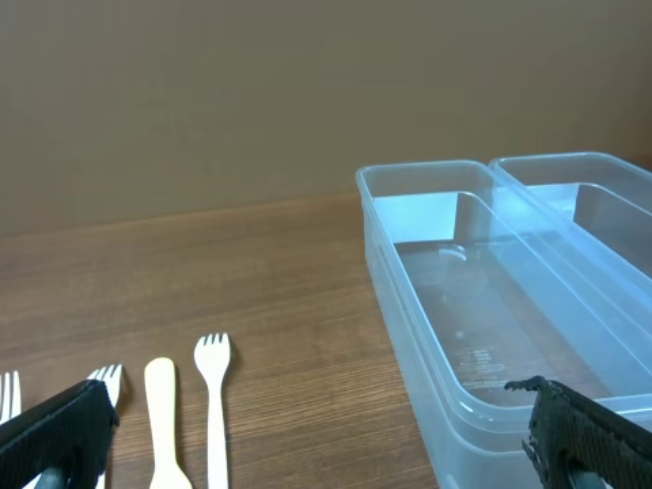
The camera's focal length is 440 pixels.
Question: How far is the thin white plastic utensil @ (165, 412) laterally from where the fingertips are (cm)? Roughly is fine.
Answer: 11 left

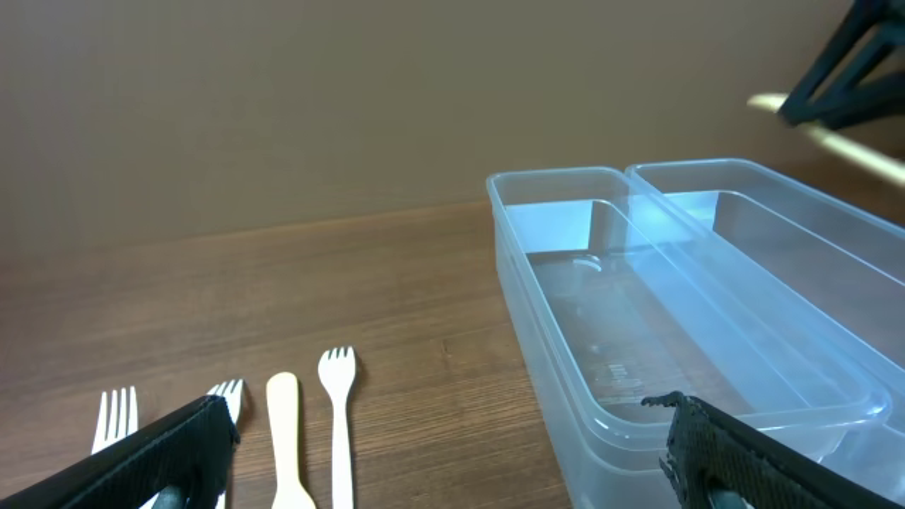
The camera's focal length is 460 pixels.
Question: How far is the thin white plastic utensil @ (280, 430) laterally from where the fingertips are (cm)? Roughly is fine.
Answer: 12 left

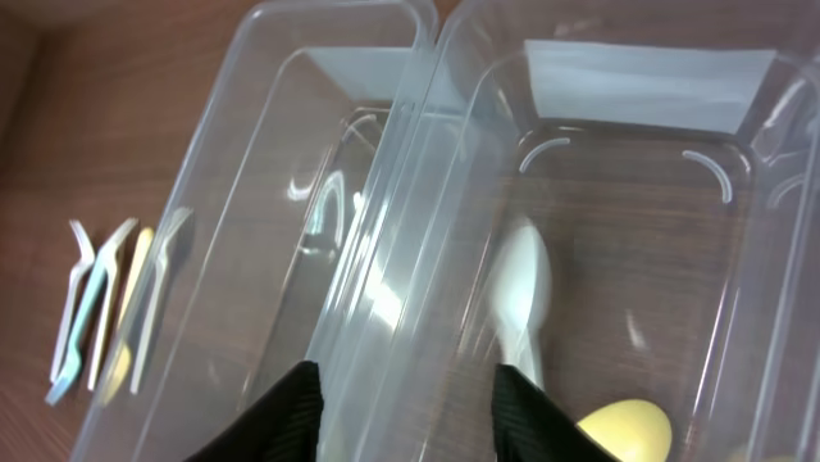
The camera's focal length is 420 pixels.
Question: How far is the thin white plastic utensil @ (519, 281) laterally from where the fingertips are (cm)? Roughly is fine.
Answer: 6 right

